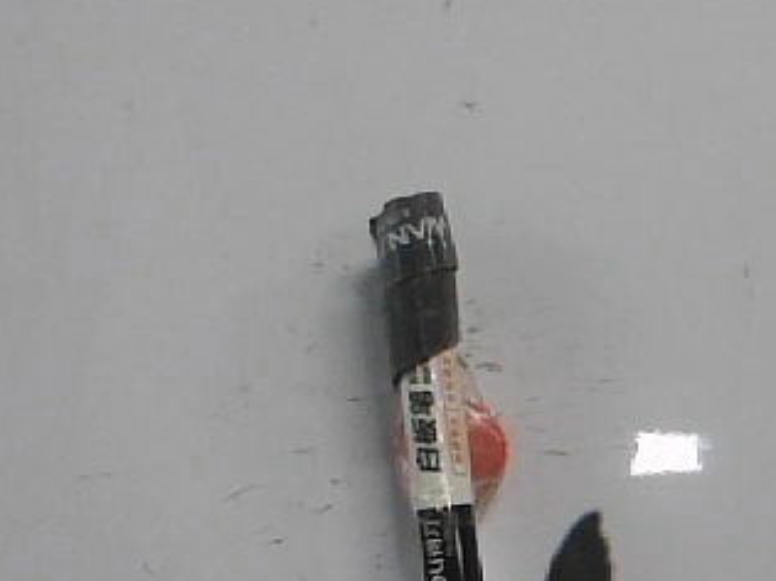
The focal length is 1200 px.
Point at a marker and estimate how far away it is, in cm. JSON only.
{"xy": [410, 232], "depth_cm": 30.6}
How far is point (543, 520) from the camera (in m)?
0.327
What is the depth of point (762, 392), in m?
0.329
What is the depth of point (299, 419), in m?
0.330
